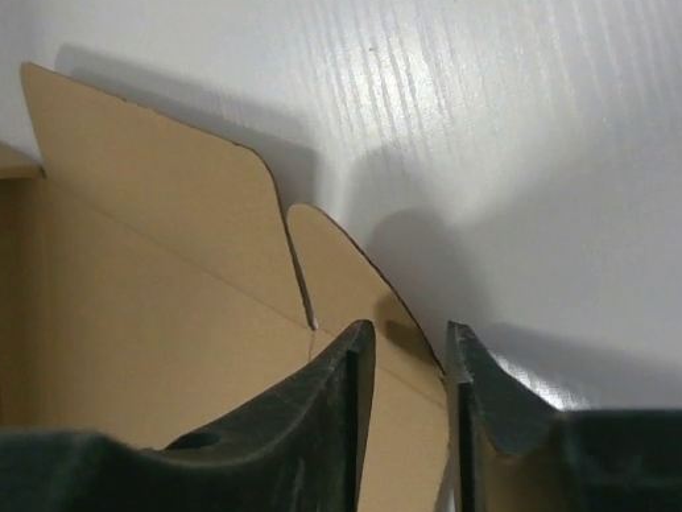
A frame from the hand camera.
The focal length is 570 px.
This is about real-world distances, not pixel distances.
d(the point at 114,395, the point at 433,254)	8in
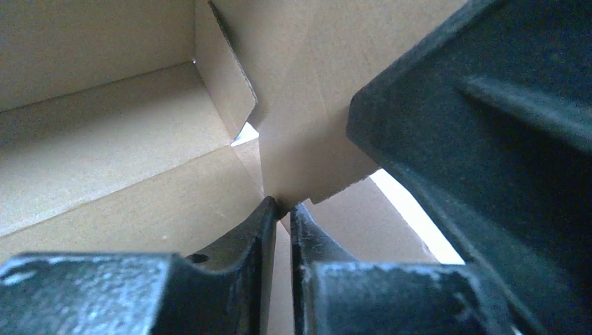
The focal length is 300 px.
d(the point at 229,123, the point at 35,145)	3in
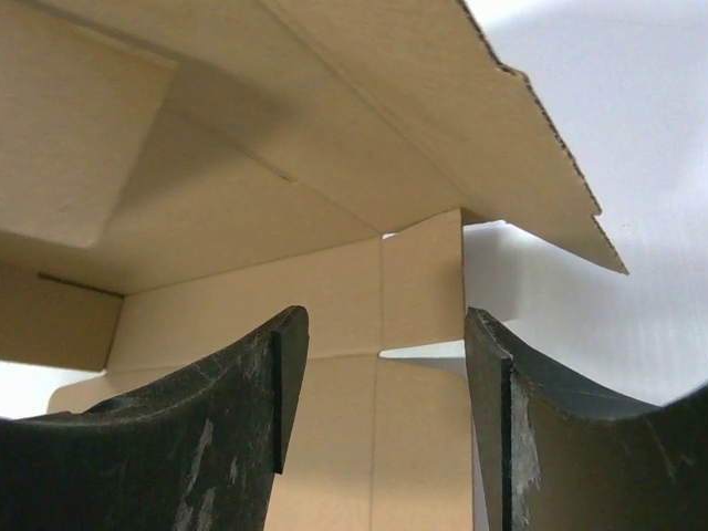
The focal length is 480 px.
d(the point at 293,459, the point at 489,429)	6in
